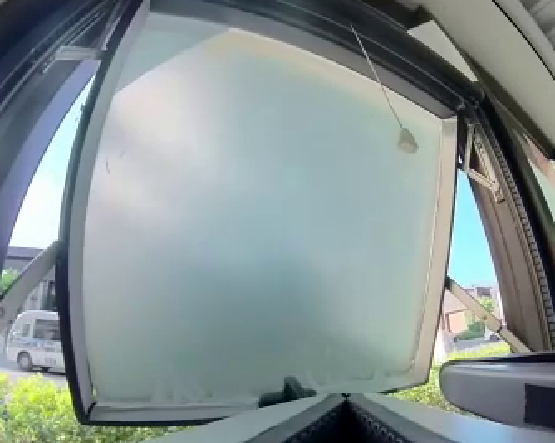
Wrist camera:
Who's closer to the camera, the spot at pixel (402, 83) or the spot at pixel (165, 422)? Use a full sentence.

Looking at the spot at pixel (402, 83) and the spot at pixel (165, 422), what sits nearer the lens is the spot at pixel (165, 422).

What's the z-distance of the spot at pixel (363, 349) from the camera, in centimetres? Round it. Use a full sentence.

The range from the camera to the spot at pixel (363, 349) is 50 centimetres.

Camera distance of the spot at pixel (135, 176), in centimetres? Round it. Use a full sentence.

Measured from the camera, the spot at pixel (135, 176) is 43 centimetres away.

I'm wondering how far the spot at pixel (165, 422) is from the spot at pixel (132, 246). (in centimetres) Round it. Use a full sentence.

Measured in 3D, the distance from the spot at pixel (132, 246) to the spot at pixel (165, 422) is 31 centimetres.

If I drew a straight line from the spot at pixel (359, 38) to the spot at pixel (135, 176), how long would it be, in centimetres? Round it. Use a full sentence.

As the crow flies, the spot at pixel (359, 38) to the spot at pixel (135, 176) is 50 centimetres.

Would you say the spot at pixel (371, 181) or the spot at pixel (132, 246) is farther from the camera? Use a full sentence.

Of the spot at pixel (371, 181) and the spot at pixel (132, 246), the one with the larger depth is the spot at pixel (371, 181).

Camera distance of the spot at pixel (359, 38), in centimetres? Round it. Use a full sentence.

From where the picture was taken, the spot at pixel (359, 38) is about 47 centimetres away.

